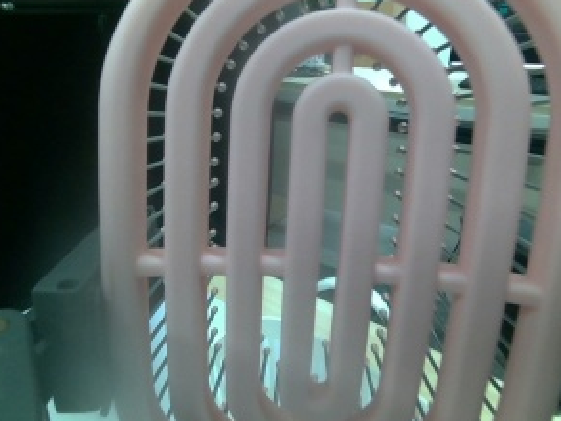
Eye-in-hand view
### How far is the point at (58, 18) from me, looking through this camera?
117.4 centimetres

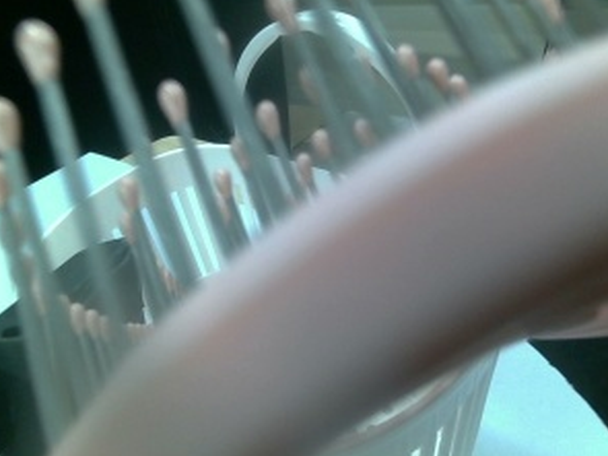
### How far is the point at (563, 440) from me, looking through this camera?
17.3 centimetres

